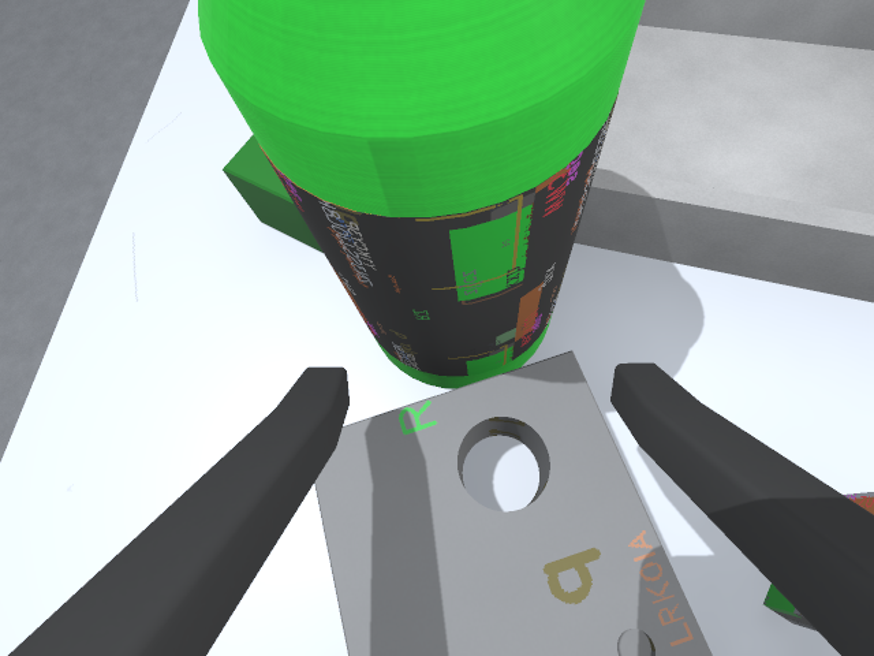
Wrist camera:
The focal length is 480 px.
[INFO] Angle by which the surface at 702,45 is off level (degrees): 0°
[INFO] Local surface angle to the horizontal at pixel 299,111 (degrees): 58°
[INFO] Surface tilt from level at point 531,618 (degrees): 0°
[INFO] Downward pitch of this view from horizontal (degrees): 67°
